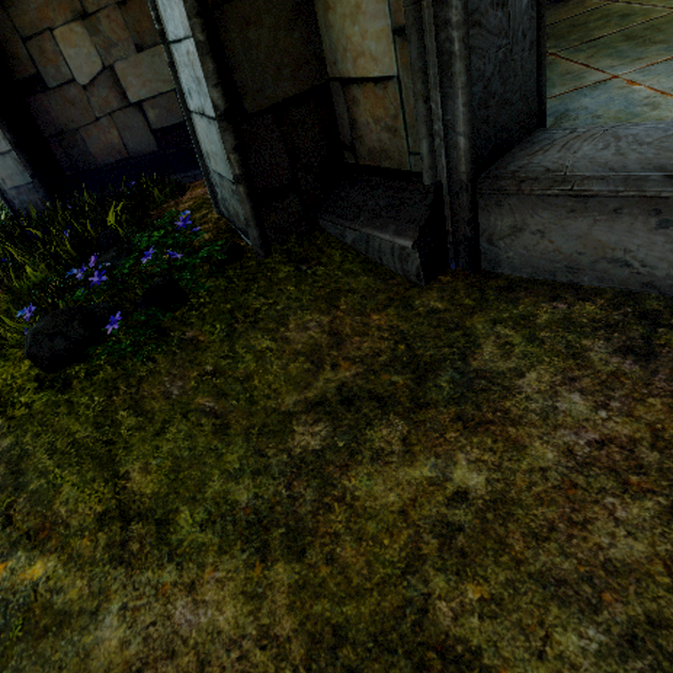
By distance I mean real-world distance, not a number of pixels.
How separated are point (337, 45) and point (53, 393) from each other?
246cm

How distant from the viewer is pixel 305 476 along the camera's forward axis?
1838 millimetres

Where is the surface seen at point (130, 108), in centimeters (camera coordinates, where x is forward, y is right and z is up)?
(474, -220, 241)

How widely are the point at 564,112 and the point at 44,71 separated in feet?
16.6

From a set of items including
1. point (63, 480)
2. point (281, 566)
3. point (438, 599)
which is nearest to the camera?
point (438, 599)

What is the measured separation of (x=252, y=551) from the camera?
1624mm

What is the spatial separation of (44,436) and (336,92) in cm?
250

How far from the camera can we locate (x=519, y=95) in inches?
97.7

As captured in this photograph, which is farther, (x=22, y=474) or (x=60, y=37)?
(x=60, y=37)

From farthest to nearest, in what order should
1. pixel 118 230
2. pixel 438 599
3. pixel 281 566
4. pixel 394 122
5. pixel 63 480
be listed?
pixel 118 230 > pixel 394 122 > pixel 63 480 > pixel 281 566 > pixel 438 599

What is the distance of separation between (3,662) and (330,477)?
4.08 feet

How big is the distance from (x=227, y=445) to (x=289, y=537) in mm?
512

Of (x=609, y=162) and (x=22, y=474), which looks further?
(x=609, y=162)

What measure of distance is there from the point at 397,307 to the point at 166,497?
4.91 ft

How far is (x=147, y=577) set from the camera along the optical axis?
160cm

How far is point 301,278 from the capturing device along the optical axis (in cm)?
281

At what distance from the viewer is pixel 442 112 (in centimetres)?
226

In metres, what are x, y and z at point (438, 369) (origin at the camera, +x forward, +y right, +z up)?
(2.17, 0.45, -0.15)

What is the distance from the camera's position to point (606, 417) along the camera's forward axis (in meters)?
1.81

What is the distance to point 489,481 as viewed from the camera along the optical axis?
5.55 feet

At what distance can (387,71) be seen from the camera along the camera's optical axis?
2.44 metres

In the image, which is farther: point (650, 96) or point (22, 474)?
point (650, 96)

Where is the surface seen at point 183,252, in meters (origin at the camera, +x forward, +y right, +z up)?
(3.03, -1.03, 0.56)
